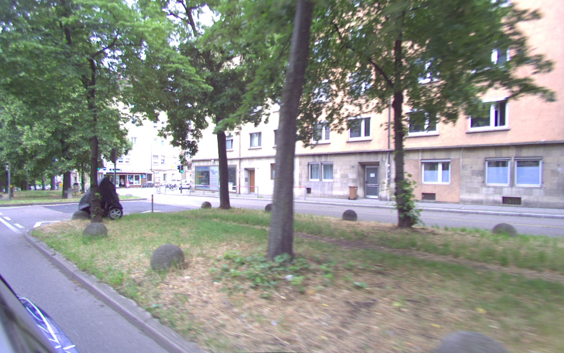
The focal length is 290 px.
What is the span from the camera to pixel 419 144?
16862 mm

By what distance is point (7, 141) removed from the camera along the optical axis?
64.6 feet

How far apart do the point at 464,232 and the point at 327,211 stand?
719cm

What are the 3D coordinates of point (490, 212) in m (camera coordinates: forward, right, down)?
(12.51, 9.09, 1.53)

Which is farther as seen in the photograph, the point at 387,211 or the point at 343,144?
the point at 343,144

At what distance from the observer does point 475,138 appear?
593 inches

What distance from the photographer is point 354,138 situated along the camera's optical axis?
1975cm

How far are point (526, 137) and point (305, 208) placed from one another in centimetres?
1085

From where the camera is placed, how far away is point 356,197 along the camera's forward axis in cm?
1941

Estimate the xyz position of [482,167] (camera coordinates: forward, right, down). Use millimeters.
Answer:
(14811, 10370, -389)

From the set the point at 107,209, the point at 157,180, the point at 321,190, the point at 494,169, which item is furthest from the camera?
the point at 157,180

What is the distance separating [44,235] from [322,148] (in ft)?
56.0

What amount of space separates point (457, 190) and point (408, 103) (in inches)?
409

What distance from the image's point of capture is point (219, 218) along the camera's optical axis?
9820 millimetres

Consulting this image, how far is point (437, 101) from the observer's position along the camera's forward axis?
6530 mm

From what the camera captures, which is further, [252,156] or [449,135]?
[252,156]

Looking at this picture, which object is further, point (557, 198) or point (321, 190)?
point (321, 190)

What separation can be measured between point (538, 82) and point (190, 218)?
8.57 metres

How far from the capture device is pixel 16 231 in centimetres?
855

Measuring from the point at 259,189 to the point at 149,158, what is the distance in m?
36.9

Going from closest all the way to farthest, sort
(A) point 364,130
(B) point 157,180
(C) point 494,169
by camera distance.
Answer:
(C) point 494,169
(A) point 364,130
(B) point 157,180

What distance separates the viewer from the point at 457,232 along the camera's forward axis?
665 centimetres

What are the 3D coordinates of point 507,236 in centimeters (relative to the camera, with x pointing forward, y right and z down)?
(625, 490, 126)
